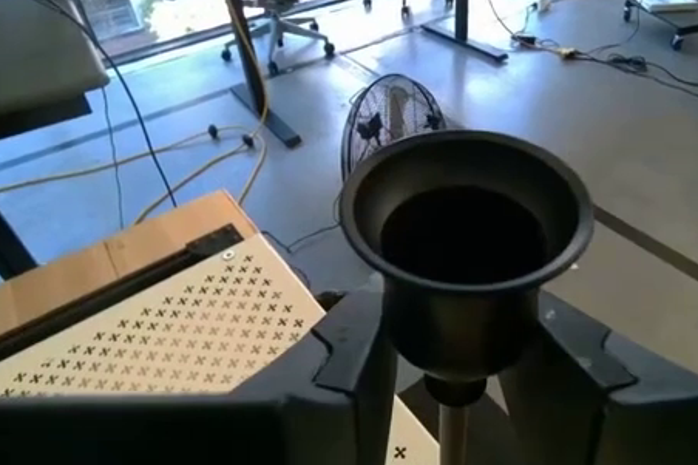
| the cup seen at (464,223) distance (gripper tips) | 2 cm |
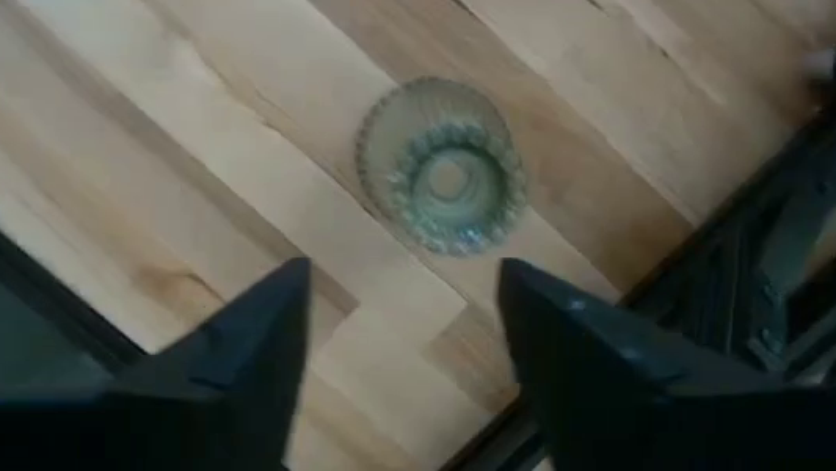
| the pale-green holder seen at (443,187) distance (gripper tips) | 13 cm |
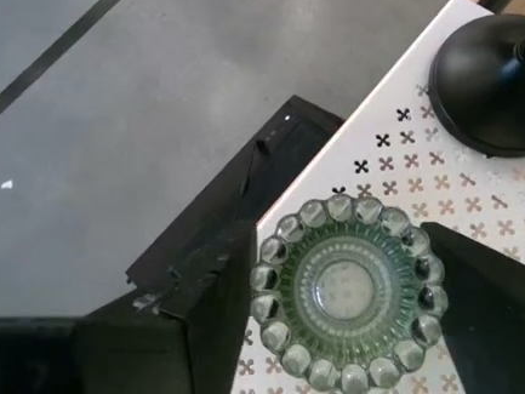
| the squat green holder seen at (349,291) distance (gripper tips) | 2 cm |
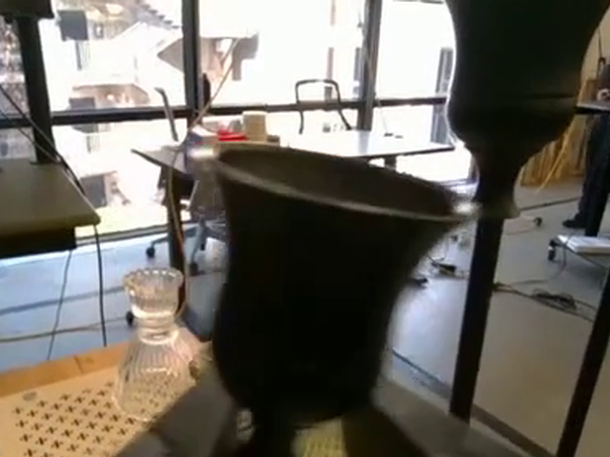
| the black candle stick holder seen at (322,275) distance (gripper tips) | 4 cm |
